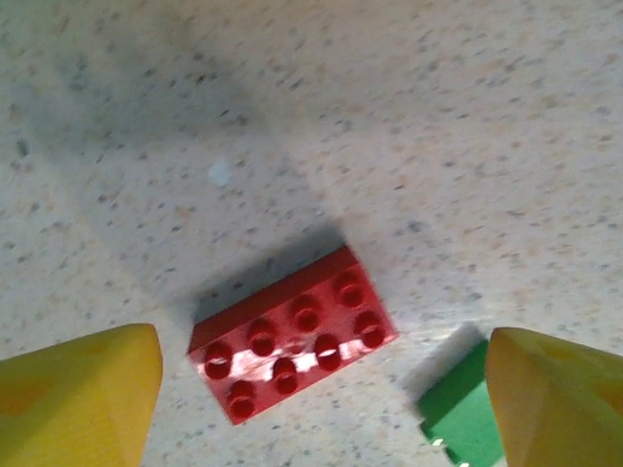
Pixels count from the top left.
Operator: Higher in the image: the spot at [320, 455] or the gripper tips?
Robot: In the image, the gripper tips appear higher than the spot at [320, 455].
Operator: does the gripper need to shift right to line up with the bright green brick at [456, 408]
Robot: Yes
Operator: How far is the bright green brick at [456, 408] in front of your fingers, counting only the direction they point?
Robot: Projected onto the approach axis, the distance from the fingertips to the bright green brick at [456, 408] comes to 0.048 m.
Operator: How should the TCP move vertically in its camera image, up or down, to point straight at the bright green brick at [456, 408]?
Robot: From the wrist cam's viewpoint, getting the tool on the bright green brick at [456, 408] means going down.
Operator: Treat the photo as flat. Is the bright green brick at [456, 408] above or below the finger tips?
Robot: The bright green brick at [456, 408] appears below the finger tips in the photo.
